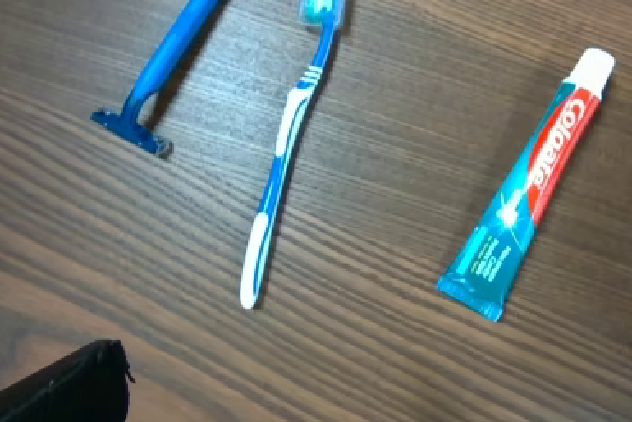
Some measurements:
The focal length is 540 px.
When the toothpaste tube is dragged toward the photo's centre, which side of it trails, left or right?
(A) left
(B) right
B
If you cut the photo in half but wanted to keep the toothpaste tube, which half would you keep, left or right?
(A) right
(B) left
A
